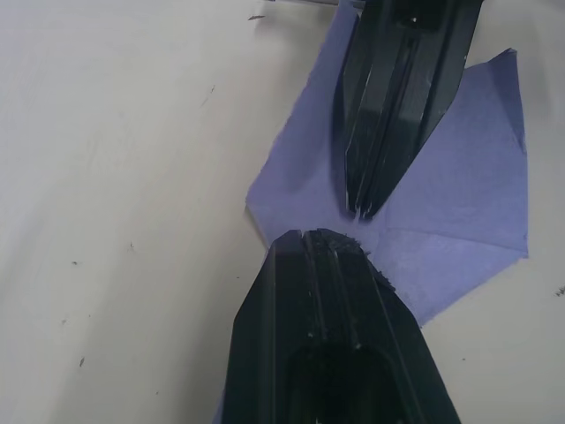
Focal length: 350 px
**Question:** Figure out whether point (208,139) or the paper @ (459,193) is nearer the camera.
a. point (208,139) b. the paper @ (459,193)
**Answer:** b

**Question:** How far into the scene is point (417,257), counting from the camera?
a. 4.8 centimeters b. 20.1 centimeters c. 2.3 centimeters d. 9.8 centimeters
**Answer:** d

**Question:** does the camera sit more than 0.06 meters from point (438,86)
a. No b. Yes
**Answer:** b

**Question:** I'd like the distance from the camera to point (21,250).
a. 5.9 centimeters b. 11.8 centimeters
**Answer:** b

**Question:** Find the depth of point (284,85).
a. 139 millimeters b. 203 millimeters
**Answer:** a

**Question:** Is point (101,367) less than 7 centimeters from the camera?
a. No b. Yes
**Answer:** a

